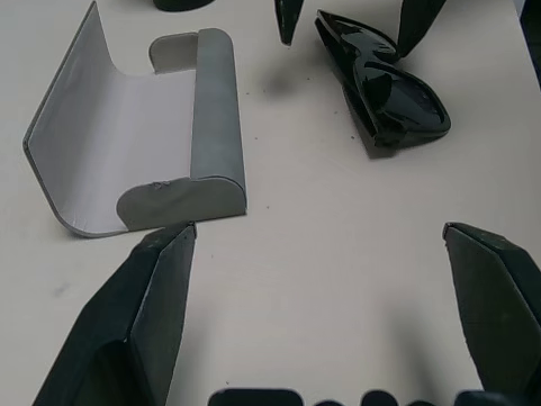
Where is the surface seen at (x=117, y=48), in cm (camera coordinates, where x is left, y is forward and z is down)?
(11.7, 34.6, -11.8)

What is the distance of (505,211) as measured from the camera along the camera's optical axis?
7.26 inches

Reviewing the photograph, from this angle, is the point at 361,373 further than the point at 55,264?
No

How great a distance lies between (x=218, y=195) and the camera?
0.195 metres

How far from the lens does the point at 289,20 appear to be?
0.757 ft

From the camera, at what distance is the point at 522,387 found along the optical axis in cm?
7.8

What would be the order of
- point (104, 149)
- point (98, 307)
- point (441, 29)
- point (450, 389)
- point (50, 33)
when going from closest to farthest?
point (98, 307)
point (450, 389)
point (104, 149)
point (441, 29)
point (50, 33)

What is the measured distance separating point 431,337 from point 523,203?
0.081 meters

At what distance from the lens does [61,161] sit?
20.2 cm

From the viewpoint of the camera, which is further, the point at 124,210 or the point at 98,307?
the point at 124,210

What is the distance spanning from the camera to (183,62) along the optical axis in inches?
11.87

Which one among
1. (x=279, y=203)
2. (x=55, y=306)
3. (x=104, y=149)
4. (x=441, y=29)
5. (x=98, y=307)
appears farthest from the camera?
(x=441, y=29)

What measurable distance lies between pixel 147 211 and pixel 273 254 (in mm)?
59

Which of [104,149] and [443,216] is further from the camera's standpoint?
[104,149]

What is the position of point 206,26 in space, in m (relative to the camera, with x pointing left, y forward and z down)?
(0.051, 0.360, -0.142)

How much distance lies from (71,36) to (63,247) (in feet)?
0.801

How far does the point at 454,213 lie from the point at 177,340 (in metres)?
0.134

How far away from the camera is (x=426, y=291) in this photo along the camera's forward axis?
162 mm

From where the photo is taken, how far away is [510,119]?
0.750 ft

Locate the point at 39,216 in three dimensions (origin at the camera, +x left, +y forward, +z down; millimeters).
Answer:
(112, 219, 7)

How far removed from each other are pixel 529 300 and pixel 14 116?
0.308 meters

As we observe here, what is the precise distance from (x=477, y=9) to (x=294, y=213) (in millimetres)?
245

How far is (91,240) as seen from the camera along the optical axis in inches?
8.02
